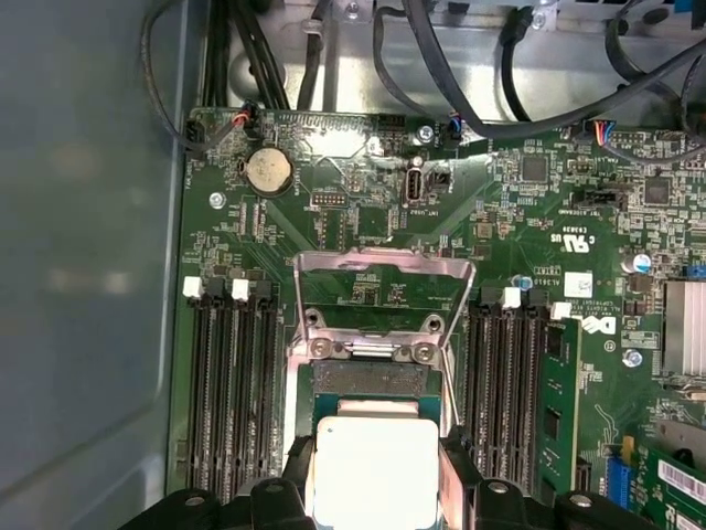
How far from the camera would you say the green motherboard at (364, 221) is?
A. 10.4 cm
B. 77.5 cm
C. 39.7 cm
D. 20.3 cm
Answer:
D.
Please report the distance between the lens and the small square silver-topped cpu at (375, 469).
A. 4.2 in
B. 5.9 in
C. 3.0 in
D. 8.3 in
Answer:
B.
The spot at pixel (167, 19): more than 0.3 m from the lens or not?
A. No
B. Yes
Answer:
A.
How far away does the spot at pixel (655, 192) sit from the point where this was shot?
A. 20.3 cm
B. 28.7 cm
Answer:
A.
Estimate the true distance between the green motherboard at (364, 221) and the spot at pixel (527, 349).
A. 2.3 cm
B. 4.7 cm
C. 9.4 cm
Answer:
C.
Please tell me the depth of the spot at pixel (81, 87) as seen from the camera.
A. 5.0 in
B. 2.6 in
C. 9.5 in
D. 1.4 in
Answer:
A.
